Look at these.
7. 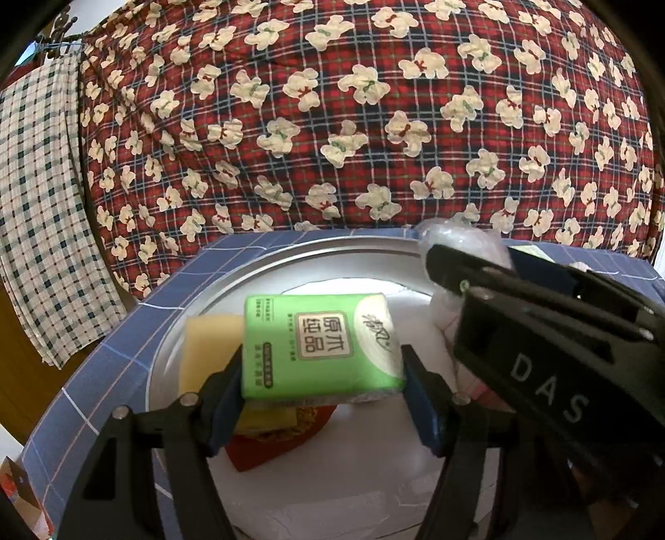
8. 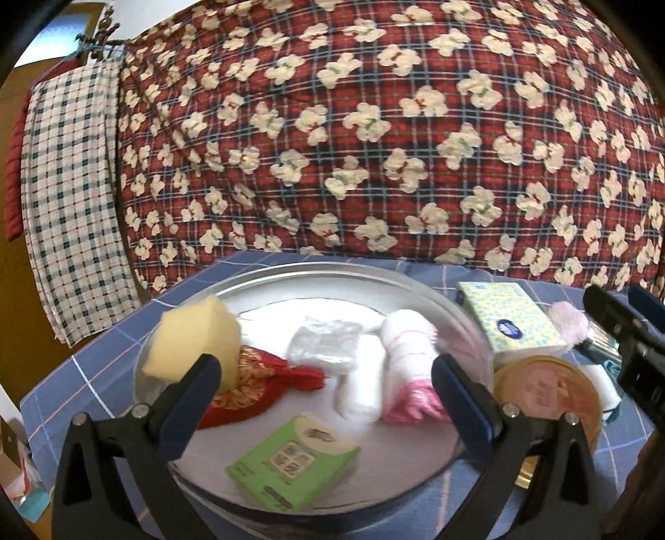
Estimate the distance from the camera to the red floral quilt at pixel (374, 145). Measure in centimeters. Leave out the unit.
36.7
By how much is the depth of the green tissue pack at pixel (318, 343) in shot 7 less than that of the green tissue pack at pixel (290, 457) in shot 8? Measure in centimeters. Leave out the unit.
2.1
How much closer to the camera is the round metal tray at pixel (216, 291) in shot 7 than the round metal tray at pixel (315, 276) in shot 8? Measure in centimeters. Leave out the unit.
9.4
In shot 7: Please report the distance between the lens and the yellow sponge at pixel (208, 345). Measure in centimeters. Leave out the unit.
11.9
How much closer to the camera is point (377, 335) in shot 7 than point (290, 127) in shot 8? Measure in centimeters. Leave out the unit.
29.1
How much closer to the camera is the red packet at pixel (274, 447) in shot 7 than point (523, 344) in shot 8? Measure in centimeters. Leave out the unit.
3.1
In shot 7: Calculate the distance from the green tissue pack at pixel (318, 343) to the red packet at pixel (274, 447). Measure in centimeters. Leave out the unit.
8.7
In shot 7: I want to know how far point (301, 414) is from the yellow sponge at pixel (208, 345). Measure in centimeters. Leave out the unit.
6.5
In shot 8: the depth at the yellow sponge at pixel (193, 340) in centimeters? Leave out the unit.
15.3
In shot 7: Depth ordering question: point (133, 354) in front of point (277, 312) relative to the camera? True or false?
False
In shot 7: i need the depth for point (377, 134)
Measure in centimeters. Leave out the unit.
33.8
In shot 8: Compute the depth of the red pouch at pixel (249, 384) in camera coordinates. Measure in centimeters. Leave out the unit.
17.6
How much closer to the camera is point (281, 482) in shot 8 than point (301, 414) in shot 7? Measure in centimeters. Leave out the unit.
2.9
